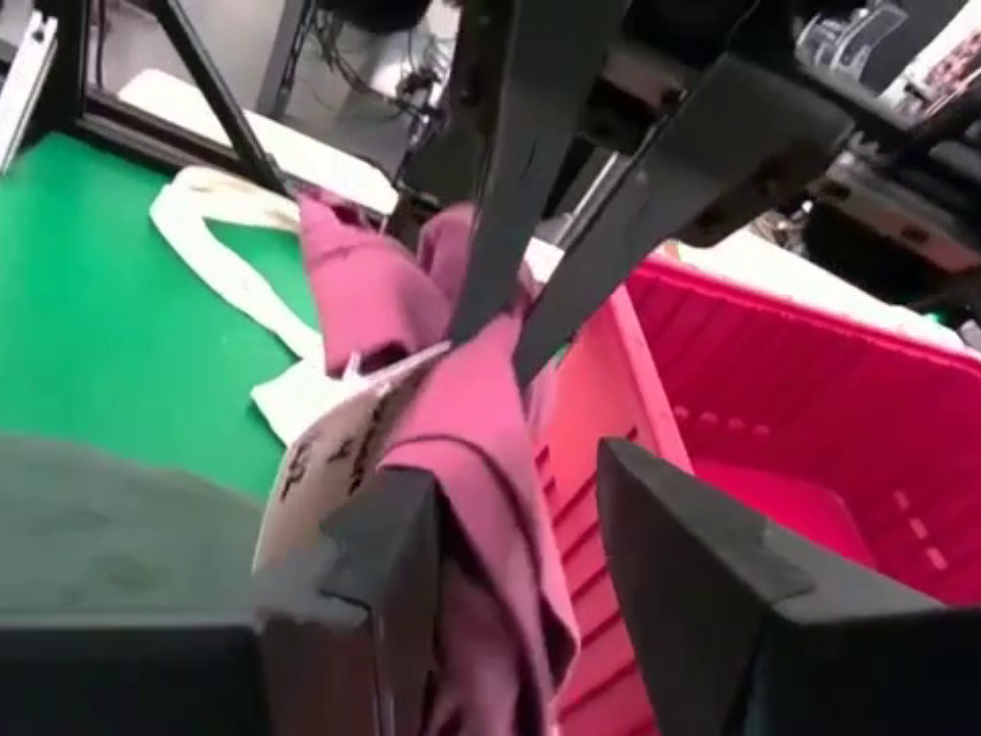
sideways move to the cloth @ column 389, row 295 - Left: 23 mm
sideways move to the white tag @ column 330, row 458 - Left: 32 mm
Up/down (gripper camera) from the gripper axis to the cloth @ column 389, row 295 - Up
the cloth @ column 389, row 295 ahead of fingertips along the approach axis - 43 mm
